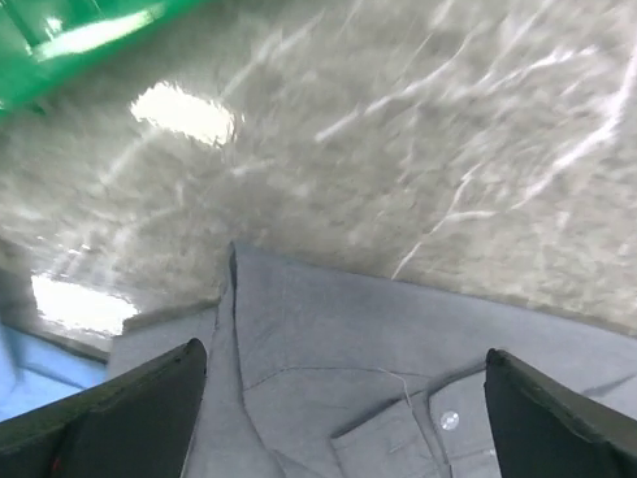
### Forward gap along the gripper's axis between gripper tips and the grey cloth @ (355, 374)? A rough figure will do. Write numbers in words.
sixty-seven millimetres

